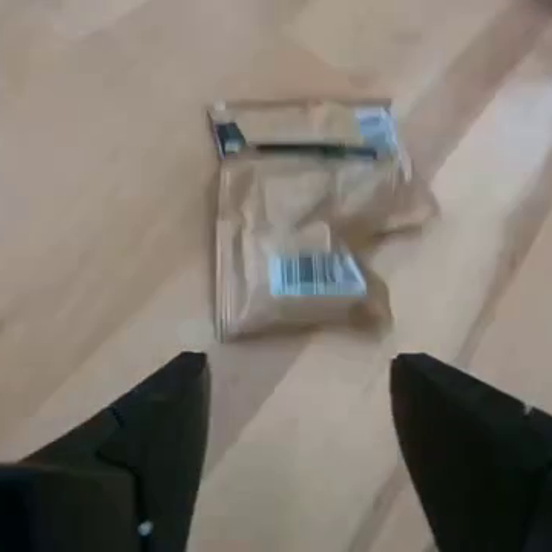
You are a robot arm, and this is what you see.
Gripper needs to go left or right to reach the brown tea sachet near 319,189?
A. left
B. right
B. right
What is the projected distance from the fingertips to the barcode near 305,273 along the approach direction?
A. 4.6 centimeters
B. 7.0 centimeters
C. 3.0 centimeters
A. 4.6 centimeters
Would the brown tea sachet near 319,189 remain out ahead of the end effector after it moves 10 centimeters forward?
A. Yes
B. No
B. No
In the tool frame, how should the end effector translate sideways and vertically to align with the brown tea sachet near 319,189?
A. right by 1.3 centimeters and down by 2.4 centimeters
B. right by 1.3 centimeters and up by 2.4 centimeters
B. right by 1.3 centimeters and up by 2.4 centimeters
